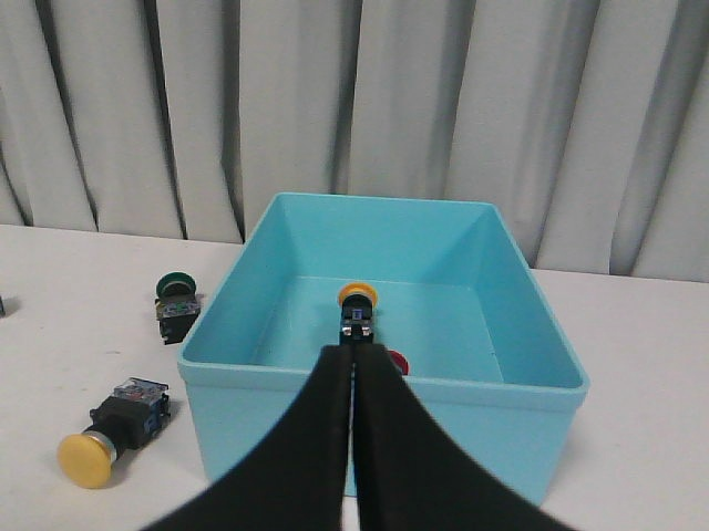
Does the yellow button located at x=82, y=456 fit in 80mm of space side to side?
Yes.
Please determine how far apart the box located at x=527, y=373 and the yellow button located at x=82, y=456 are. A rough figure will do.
Approx. 306mm.
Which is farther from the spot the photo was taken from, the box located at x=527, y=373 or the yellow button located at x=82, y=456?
The box.
